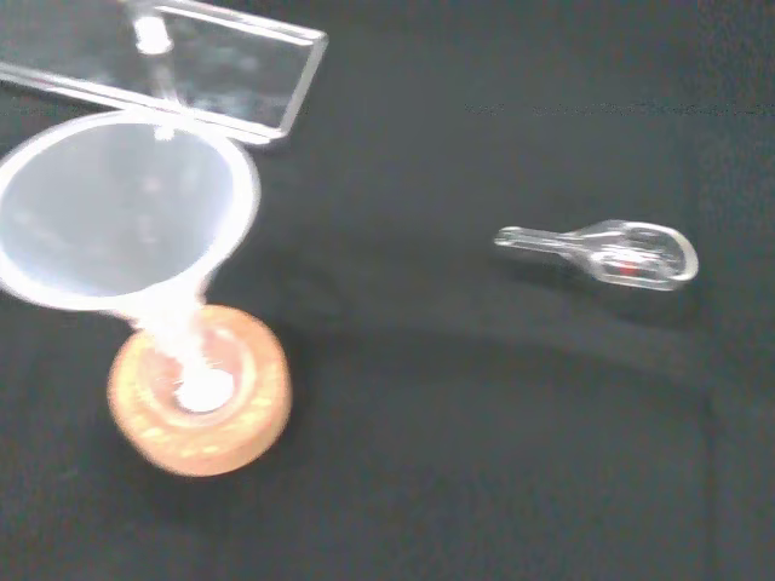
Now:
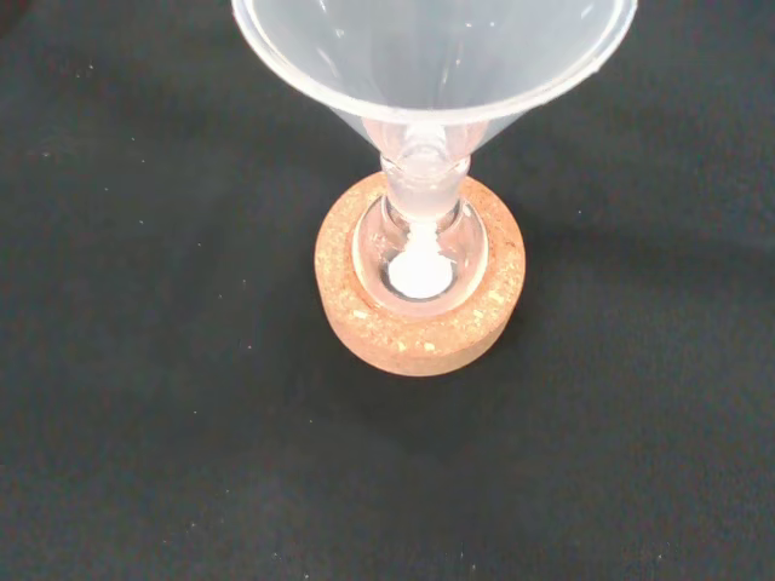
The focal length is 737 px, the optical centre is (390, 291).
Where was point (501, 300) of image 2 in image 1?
[267, 403]
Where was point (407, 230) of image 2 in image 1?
[179, 364]
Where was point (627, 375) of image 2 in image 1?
[379, 446]
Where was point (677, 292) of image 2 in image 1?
[413, 375]
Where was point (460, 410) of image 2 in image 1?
[250, 496]
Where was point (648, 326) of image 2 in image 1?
[393, 404]
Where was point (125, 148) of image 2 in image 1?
out of view
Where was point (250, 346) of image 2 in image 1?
[71, 473]
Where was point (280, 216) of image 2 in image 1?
[92, 360]
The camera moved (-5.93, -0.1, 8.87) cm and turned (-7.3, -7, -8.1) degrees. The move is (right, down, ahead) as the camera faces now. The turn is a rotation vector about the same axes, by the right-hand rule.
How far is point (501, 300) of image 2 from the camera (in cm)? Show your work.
Match in image 1: (267, 403)
Lens distortion: small
Without the rotation = (267, 403) rotated by (7.3, 7, 8.1) degrees = (351, 296)
Parallax in x = 351 - 501 = -150 px
Pixels from centre = 351 - 390 = -39 px
Depth = (focal length * move right - pixels from centre * move ahead) / parallax = (737 * (-5.93) - (-39) * 8.87) / (-150) = (-4370.41 - (-345.93)) / (-150) = -4024.48 / (-150) = 26.8 cm
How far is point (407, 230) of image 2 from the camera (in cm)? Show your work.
Match in image 1: (179, 364)
Lens distortion: small
Without the rotation = (179, 364) rotated by (7.3, 7, 8.1) degrees = (272, 246)
Parallax in x = 272 - 407 = -135 px
Pixels from centre = 272 - 390 = -118 px
Depth = (focal length * move right - pixels from centre * move ahead) / parallax = (737 * (-5.93) - (-118) * 8.87) / (-135) = (-4370.41 - (-1046.66)) / (-135) = -3323.75 / (-135) = 24.6 cm
